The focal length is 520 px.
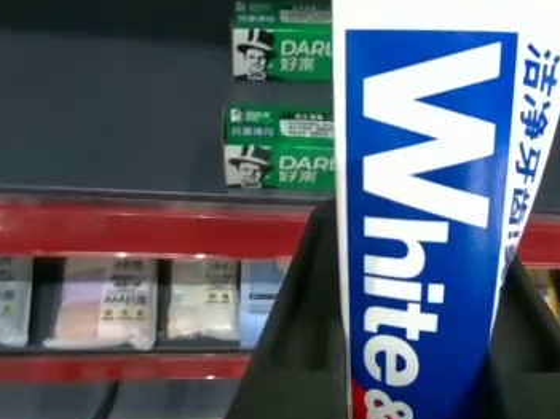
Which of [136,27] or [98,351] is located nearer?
[136,27]

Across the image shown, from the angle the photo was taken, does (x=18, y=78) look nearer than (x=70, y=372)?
Yes

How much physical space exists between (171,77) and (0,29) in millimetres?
127

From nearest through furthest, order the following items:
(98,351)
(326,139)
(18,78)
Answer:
(326,139)
(18,78)
(98,351)

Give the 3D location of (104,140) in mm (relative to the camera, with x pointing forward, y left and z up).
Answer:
(372, 116, 46)

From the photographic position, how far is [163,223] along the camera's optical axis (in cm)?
35.4

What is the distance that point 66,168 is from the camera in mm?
359

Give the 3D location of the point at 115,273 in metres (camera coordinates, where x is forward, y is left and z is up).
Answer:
(0.740, 0.218, -0.088)

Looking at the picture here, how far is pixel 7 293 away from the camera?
713 mm

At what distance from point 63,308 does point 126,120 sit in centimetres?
42.8

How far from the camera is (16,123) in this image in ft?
1.230

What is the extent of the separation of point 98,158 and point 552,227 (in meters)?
0.325

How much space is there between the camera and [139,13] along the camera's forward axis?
43.6cm

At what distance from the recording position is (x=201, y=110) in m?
0.391

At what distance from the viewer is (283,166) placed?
0.331 m

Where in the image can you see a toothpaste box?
(439, 169)

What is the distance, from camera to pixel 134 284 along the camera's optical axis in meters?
0.735

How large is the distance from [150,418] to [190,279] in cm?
46.4
